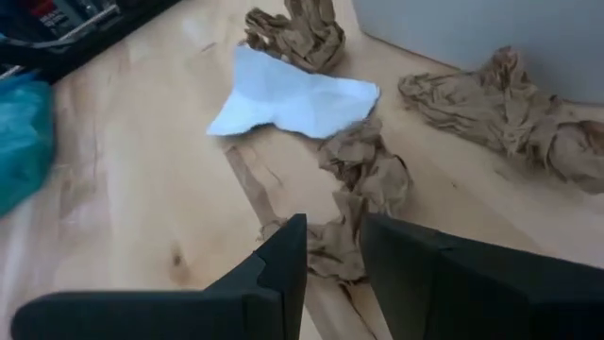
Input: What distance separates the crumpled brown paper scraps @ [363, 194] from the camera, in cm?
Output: 12.1 cm
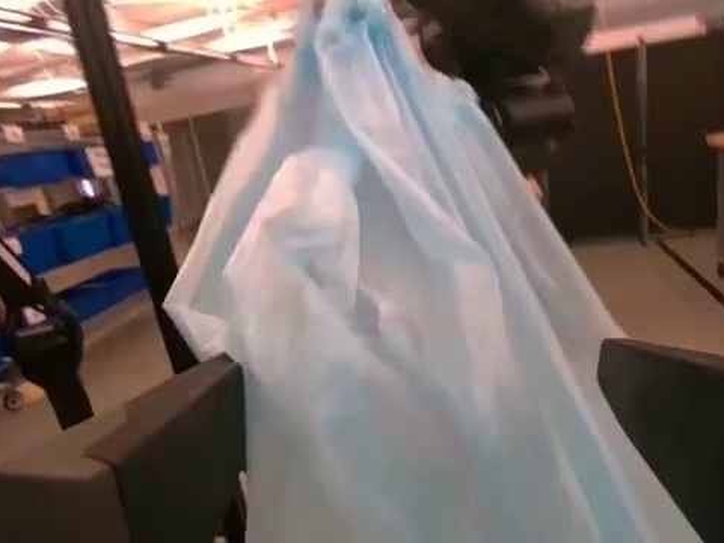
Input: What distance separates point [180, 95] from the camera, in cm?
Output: 506.3 cm
